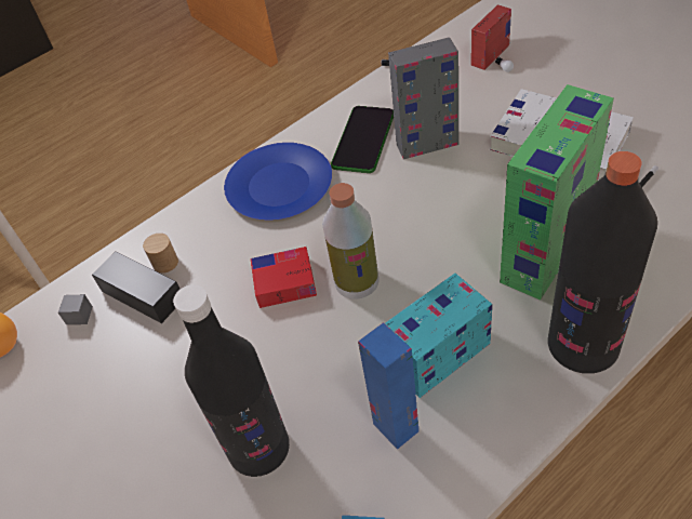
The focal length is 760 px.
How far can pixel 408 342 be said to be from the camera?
87.8 cm

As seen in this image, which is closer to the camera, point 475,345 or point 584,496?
point 475,345

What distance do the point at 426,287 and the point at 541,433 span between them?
0.831 feet

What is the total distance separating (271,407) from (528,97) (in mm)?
684

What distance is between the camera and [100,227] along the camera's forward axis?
2.237m

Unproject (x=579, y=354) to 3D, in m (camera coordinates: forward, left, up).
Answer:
(0.896, -0.275, -0.112)

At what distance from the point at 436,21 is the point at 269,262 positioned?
190.4cm

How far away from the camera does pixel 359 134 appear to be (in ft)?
4.059

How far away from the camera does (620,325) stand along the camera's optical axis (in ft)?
2.801

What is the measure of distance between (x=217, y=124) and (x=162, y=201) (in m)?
0.358

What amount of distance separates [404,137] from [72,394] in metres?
0.602

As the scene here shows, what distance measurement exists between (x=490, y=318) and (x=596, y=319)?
131 mm

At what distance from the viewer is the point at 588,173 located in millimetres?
949

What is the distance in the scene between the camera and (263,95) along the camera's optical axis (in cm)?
254.6

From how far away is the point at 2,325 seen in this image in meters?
1.014

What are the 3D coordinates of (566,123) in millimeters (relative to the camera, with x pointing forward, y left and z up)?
(887, -257, 159)

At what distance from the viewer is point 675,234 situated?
104.3 centimetres

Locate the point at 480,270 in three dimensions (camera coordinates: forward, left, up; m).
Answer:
(1.042, -0.185, -0.016)

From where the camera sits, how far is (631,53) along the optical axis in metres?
1.301
